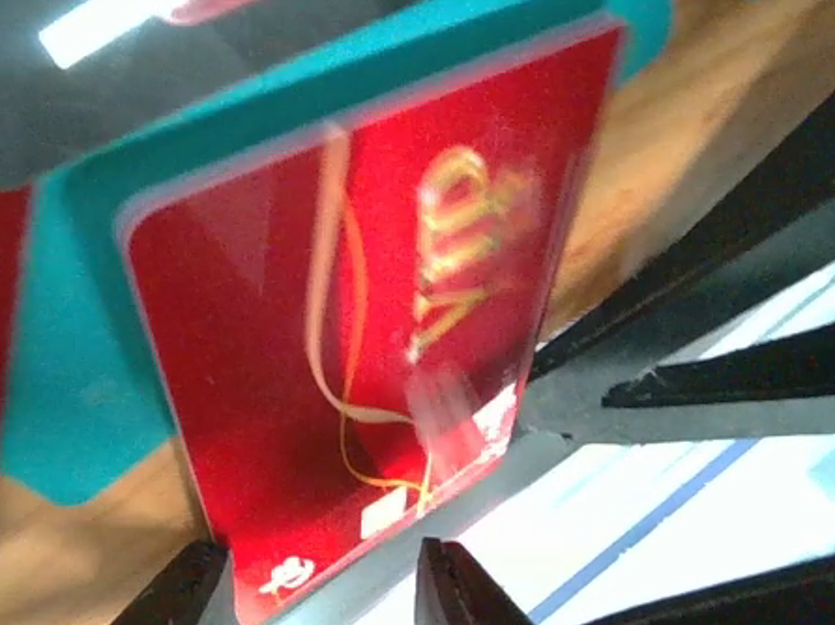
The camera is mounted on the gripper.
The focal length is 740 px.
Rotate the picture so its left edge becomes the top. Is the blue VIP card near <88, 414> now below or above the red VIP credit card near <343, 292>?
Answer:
above
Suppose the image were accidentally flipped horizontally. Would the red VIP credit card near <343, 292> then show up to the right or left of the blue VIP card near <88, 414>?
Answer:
left
